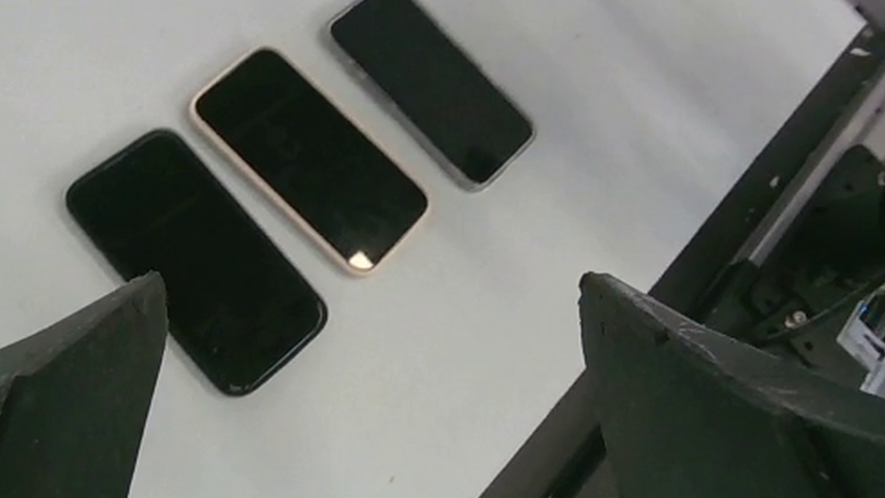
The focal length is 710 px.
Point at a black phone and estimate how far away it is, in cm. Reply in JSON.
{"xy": [423, 76], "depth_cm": 47.4}
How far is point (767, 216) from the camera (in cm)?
53.1
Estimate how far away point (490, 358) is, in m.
0.43
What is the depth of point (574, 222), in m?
0.48
